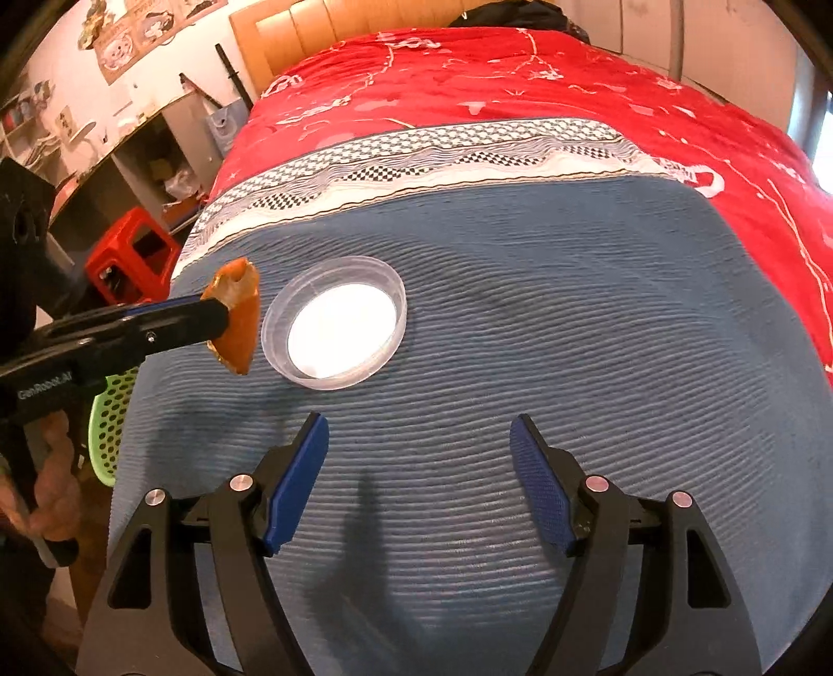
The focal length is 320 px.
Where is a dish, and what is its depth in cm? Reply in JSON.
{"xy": [276, 333], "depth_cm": 19.9}
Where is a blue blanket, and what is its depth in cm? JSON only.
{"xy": [521, 312], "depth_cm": 17.6}
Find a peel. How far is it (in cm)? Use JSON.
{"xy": [237, 317], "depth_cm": 13.4}
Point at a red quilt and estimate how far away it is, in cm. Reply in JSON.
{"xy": [521, 78], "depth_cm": 50.9}
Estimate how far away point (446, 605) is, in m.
0.095
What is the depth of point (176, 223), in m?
1.225
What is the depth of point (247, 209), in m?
0.327
